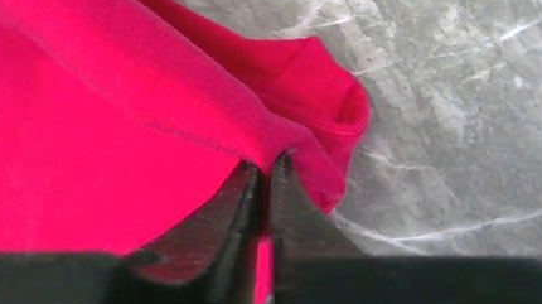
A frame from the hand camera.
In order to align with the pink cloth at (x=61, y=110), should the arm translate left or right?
The answer is left.
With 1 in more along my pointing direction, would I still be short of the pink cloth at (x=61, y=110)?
yes
